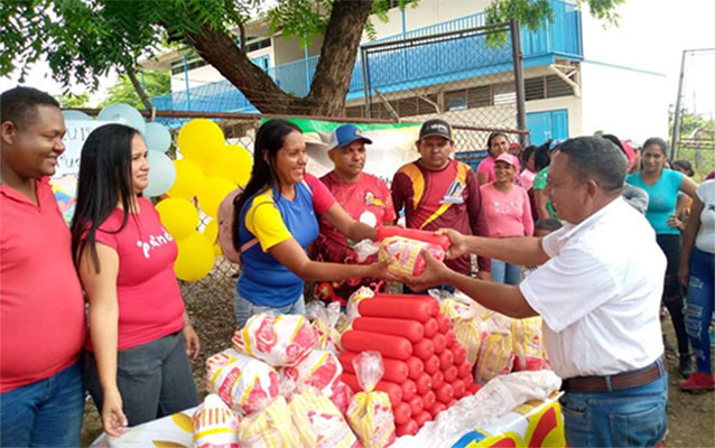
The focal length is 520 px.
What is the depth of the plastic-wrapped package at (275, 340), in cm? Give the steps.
Edge pixels: (232, 337), (319, 342)
Actual size ≈ 33.1 cm
Size in the image = √((319 - 232)² + (342 - 337)²) = 87 px
Distance from the camera = focal length × actual size / size in the image = 520 × 33.1 / 87 = 197.8 cm
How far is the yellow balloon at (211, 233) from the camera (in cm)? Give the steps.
Edge pixels: (215, 220), (213, 244)
Actual size ≈ 19.4 cm
Size in the image = √((215 - 213)² + (244 - 220)²) = 24 px
Distance from the camera = focal length × actual size / size in the image = 520 × 19.4 / 24 = 420.3 cm
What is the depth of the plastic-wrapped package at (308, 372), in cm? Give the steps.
Edge pixels: (282, 369), (342, 369)
Actual size ≈ 23.4 cm
Size in the image = 342 - 282 = 60 px
Distance from the camera = focal length × actual size / size in the image = 520 × 23.4 / 60 = 202.8 cm
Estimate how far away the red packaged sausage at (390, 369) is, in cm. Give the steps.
Edge pixels: (339, 361), (409, 373)
Actual size ≈ 28.2 cm
Size in the image = √((409 - 339)² + (373 - 361)²) = 71 px
Distance from the camera = focal length × actual size / size in the image = 520 × 28.2 / 71 = 206.5 cm
